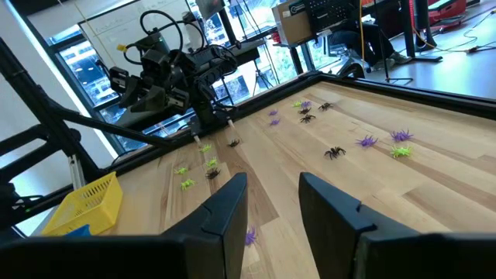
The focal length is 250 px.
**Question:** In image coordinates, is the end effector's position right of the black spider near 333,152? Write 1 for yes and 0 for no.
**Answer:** 0

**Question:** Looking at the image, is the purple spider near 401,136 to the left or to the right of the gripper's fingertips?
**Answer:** right

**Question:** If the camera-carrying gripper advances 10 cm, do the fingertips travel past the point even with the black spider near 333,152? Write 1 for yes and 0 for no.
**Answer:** 0

